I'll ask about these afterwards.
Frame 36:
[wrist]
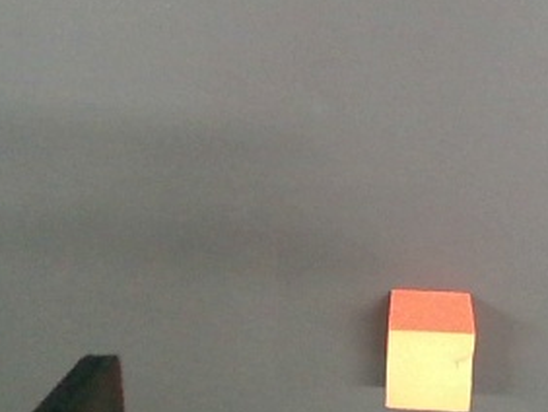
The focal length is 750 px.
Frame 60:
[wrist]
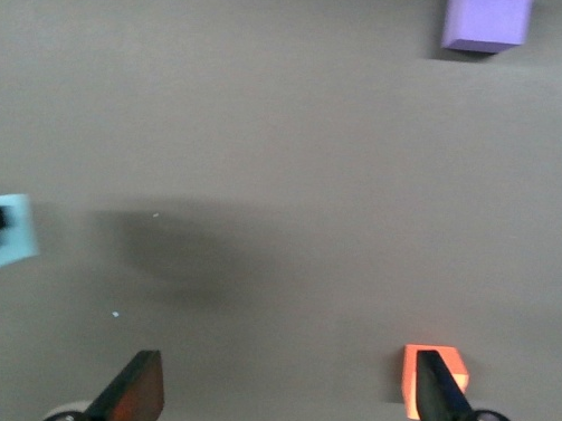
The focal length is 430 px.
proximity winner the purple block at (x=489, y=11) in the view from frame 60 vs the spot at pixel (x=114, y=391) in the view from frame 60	the spot at pixel (x=114, y=391) in the view from frame 60
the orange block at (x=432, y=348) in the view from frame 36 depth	522 millimeters
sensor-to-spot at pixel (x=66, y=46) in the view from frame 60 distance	514 millimeters
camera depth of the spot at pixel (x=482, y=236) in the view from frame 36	549 millimeters
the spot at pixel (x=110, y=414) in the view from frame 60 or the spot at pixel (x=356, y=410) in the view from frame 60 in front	the spot at pixel (x=110, y=414) in the view from frame 60
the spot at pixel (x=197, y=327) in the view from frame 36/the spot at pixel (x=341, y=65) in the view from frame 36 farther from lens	the spot at pixel (x=197, y=327) in the view from frame 36
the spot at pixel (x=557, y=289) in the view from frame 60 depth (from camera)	489 millimeters
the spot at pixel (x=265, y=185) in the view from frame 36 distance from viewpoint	567 millimeters
